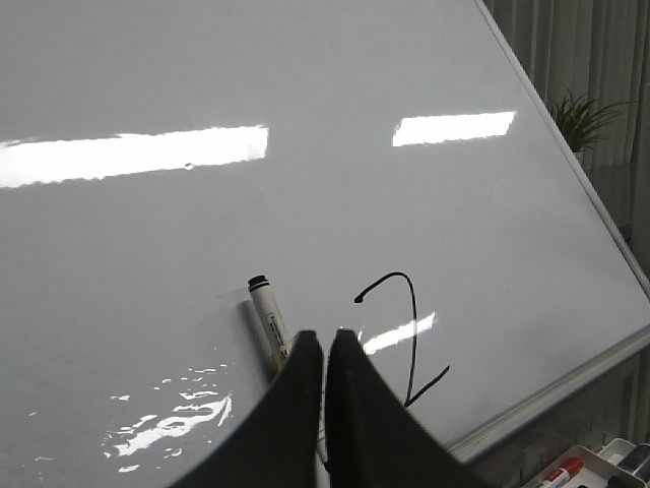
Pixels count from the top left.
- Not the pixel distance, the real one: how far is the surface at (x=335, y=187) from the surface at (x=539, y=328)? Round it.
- 26 cm
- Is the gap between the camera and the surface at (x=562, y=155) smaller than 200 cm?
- yes
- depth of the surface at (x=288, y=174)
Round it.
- 43 cm
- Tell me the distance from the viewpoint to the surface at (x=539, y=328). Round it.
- 51 cm
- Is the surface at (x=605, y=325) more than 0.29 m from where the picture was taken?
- yes
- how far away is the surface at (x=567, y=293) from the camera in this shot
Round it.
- 56 cm
